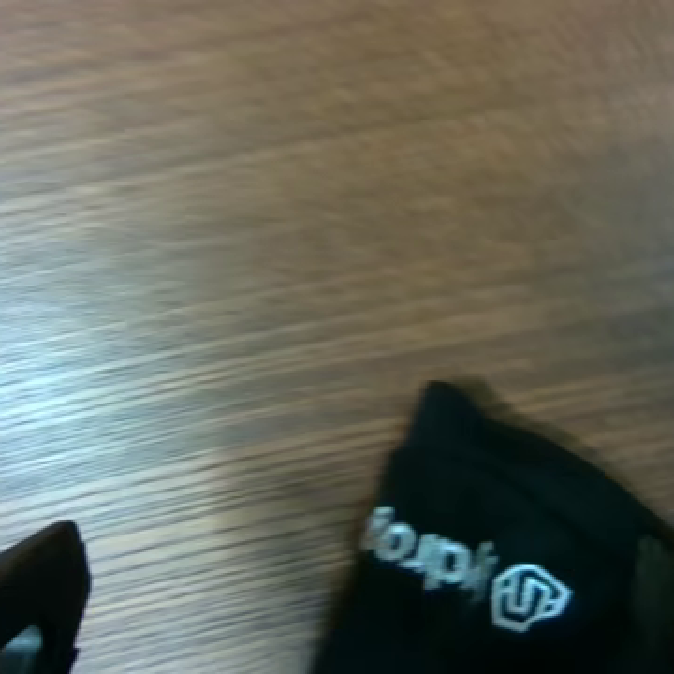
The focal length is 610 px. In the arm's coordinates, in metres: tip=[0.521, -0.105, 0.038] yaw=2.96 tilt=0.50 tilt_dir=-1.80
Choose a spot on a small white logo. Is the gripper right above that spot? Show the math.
Small white logo: at (528, 596)
Spot straight below the gripper: (356, 492)
Error right in the picture ≈ 0.038 m
Error up in the picture ≈ -0.021 m
Picture right, in the arm's axes = (cos(yaw), sin(yaw)) = (cos(2.96), sin(2.96)) = (-0.984, 0.181)
Picture up, in the arm's axes = (-sin(yaw), cos(yaw)) = (-0.181, -0.984)
Move = error right × picture right + error up × picture up = 0.038 × (-0.984, 0.181) + (-0.021) × (-0.181, -0.984) = (-0.034, 0.028) m
Goal = tip + move = (0.521, -0.105) + (-0.034, 0.028) = (0.487, -0.077) m
Length of the move = √((-0.034)² + 0.028²) = 0.044 m
Lined up (within 0.02 m)? 0.044 ≥ 0.02, so no
